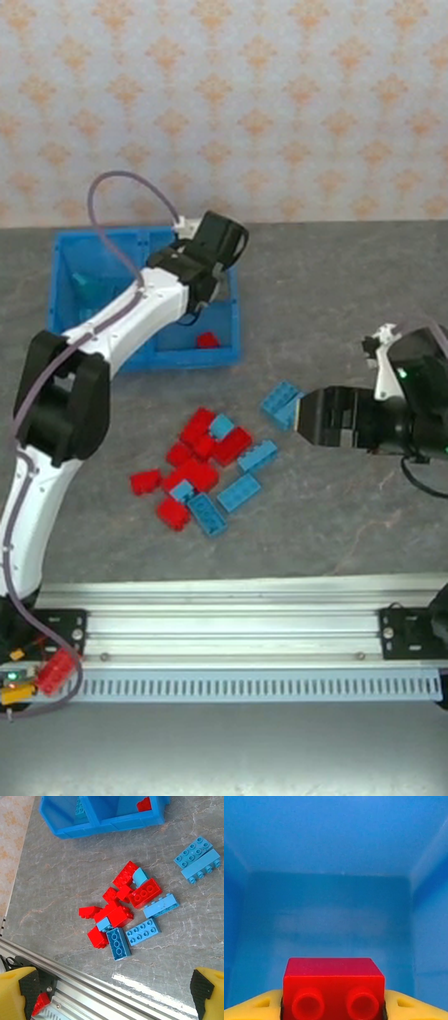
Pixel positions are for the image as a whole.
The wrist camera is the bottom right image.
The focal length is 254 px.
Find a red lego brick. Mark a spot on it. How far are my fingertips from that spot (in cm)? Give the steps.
Where the fingertips would meet: pixel (332, 1004), depth: about 9.4 cm
Red lego brick: pixel (333, 978), depth: about 7.5 cm
Forward = object depth - fingertip depth = 7.5 - 9.4 = -1.9 cm
Right of the fingertips: about 0.0 cm
Down from the fingertips: about -1.5 cm
Total distance = sqrt(forward^2 + right^2 + down^2) = sqrt((-1.9)^2 + 0.0^2 + (-1.5)^2) = 2.4 cm
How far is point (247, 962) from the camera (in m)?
0.178
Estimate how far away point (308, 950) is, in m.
0.179
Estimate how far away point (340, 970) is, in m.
0.080
